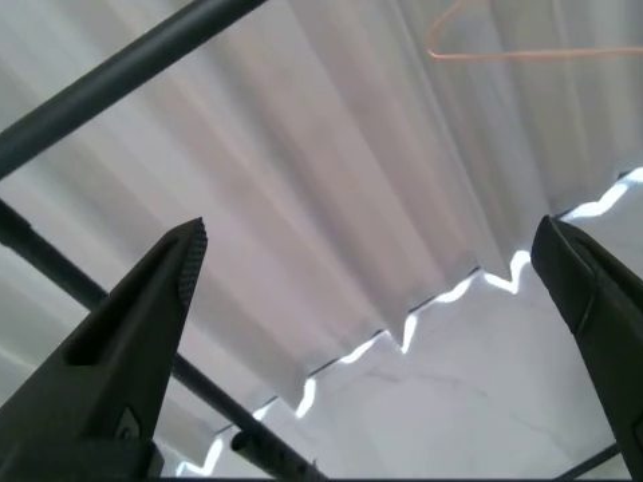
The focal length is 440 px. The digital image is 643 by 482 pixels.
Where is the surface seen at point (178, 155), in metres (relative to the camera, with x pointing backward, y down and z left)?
(-1.013, -0.196, 0.326)

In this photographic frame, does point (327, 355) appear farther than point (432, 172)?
Yes

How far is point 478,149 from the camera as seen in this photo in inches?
46.77

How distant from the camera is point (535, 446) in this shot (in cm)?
100.0

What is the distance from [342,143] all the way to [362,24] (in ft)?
0.91

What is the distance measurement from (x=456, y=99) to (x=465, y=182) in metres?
0.23

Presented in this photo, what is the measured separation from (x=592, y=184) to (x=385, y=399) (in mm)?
956

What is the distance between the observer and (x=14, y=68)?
83.3 cm

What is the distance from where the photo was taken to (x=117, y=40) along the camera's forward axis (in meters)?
0.85

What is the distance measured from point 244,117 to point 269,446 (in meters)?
0.73

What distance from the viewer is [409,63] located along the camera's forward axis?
40.60 inches

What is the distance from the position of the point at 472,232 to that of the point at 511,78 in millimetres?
453

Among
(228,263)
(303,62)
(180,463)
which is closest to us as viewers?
(303,62)

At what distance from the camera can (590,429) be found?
0.97 m

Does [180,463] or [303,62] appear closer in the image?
[303,62]

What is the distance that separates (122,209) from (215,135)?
282 millimetres

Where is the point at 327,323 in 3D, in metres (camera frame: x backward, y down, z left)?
(-1.398, 0.265, -0.022)

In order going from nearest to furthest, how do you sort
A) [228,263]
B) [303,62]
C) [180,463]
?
[303,62], [228,263], [180,463]

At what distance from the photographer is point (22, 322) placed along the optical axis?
1.10 m

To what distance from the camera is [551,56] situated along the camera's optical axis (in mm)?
1117

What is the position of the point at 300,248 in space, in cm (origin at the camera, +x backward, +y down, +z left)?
(-123.2, 2.1, 5.6)

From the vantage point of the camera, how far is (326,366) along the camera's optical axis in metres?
1.50
